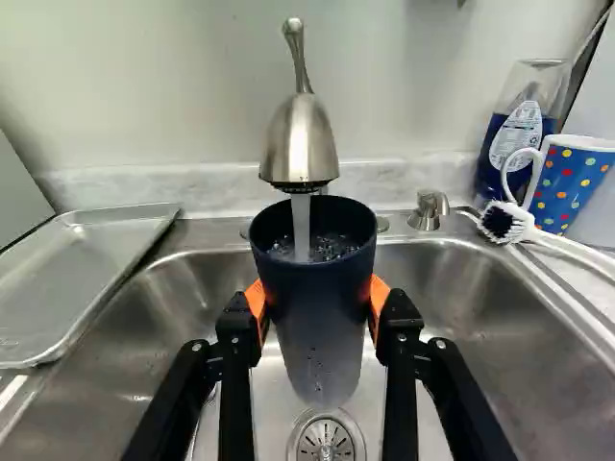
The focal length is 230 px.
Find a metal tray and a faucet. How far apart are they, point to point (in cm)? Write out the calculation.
Metal tray: pixel (59, 274), depth ≈ 34.0 cm
Faucet: pixel (432, 202), depth ≈ 37.0 cm
Gap in the image plane ≈ 59.3 cm
Depth gap = 37.0 - 34.0 = 3.0 cm
Straight-line distance = √(gap in the image plane² + depth gap²) = √(59.3² + 3.0²) = 59.4 cm
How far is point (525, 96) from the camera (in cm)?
34.2
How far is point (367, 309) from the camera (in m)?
0.15
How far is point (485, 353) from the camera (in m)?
0.34
